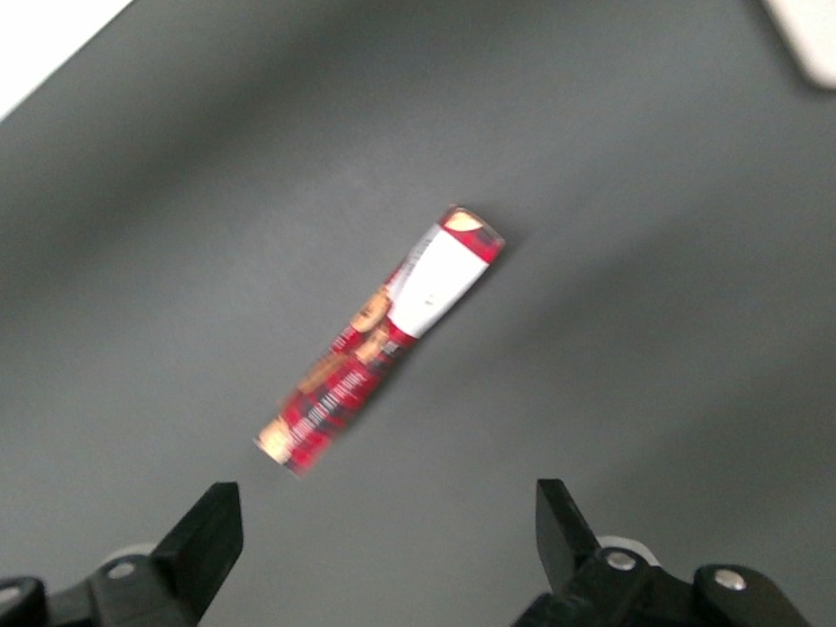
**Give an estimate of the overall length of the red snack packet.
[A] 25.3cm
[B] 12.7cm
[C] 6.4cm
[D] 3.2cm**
[A]

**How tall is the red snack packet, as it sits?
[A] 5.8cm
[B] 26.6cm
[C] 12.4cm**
[A]

